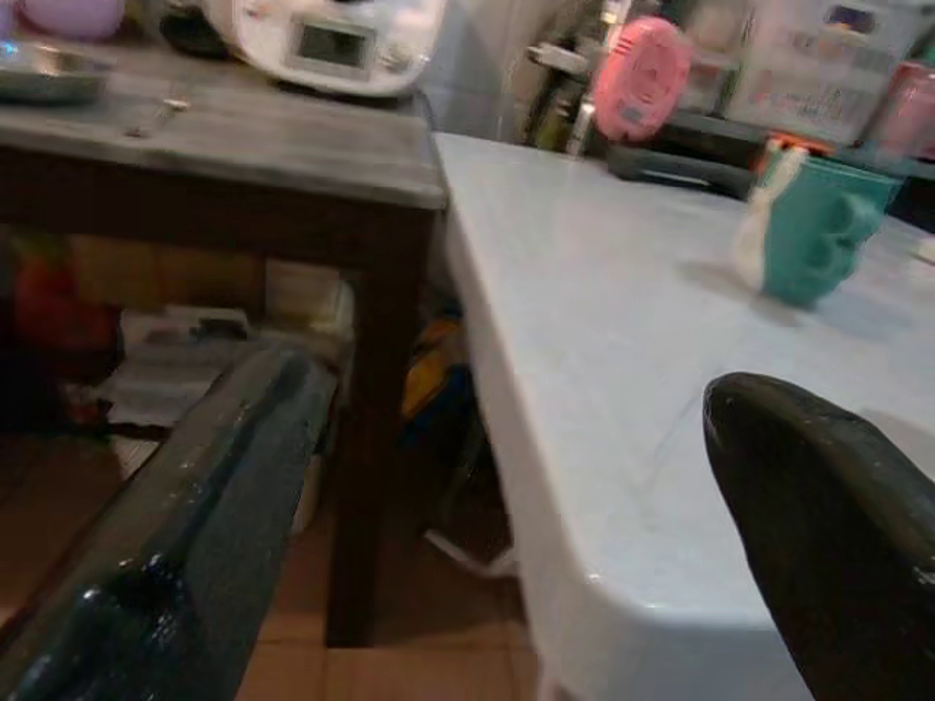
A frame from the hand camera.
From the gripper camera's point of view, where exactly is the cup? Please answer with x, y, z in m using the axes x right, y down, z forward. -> (0.223, -0.079, 0.380)
